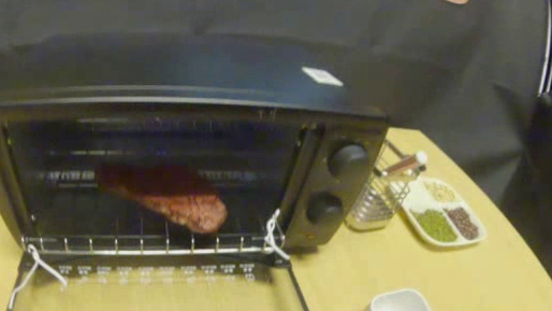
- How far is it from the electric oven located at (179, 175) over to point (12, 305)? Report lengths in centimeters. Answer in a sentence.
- They're about 21.0 cm apart.
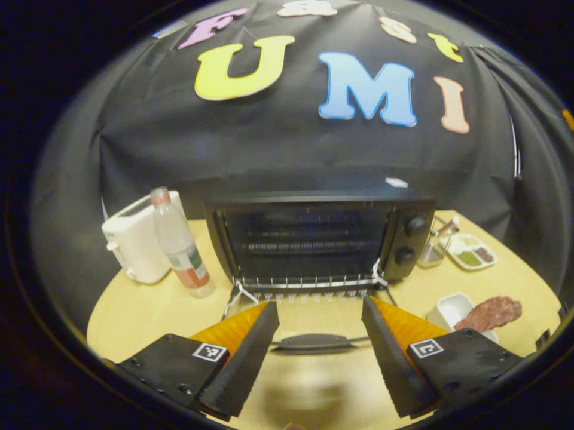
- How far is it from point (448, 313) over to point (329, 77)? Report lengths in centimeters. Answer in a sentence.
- They're about 73.0 cm apart.
